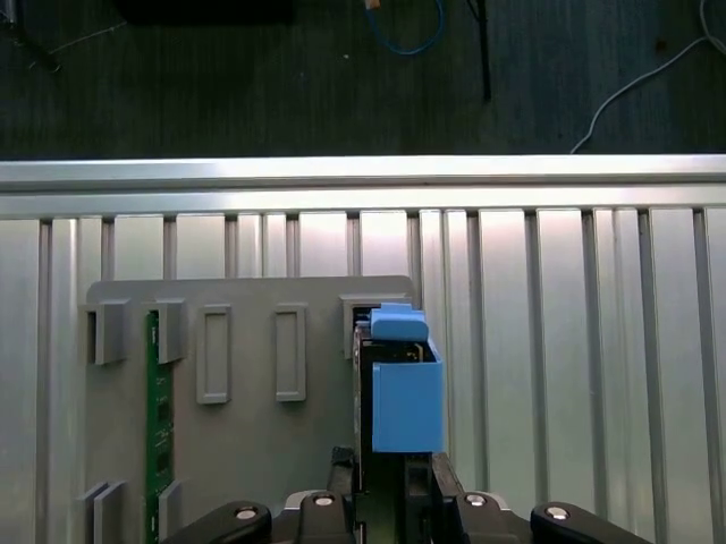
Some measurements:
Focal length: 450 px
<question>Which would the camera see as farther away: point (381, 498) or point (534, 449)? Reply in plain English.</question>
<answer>Between point (381, 498) and point (534, 449), the greater distance from the camera belongs to point (534, 449).</answer>
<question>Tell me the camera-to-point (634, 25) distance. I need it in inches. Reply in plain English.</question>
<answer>Measured from the camera, point (634, 25) is 48 inches away.</answer>
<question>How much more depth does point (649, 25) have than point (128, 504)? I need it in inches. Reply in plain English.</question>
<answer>Seen from the camera, point (649, 25) lies further off than point (128, 504) by about 38 inches.</answer>
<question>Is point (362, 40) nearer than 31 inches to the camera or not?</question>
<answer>No</answer>
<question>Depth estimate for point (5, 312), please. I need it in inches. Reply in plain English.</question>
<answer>Relative to the camera, point (5, 312) sits at a depth of 11 inches.</answer>
